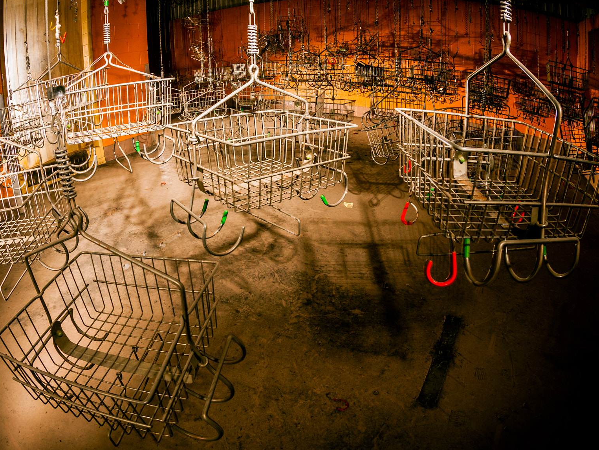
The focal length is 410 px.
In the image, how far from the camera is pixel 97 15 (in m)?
5.86

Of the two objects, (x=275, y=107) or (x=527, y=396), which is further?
(x=275, y=107)

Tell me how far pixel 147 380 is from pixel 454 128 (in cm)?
435

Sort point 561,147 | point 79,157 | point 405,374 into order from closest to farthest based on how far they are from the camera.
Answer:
point 561,147 → point 405,374 → point 79,157

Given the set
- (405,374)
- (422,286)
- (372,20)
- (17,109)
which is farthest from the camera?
(372,20)

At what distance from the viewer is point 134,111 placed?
6.73 meters

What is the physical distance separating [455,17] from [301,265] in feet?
20.2

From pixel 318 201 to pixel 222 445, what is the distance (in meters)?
3.11

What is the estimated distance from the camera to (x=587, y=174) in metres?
1.84

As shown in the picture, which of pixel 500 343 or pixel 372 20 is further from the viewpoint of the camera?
pixel 372 20

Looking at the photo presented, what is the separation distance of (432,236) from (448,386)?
6.00 ft

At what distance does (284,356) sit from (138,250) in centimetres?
191

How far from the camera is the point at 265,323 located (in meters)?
2.82

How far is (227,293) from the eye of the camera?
3.12 m

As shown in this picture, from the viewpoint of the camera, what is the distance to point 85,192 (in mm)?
5029

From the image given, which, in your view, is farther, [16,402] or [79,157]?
[79,157]

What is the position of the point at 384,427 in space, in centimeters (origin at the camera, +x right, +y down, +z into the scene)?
(44, 104, 216)

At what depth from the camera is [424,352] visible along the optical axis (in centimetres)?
261

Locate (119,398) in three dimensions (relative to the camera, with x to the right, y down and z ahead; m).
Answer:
(-0.64, 0.62, 1.43)

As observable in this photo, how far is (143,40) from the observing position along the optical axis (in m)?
6.73

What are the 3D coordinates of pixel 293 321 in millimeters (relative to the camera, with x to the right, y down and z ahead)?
(-46, 671, 2852)

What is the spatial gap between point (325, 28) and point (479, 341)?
8.11m

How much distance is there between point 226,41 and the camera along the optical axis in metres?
10.5
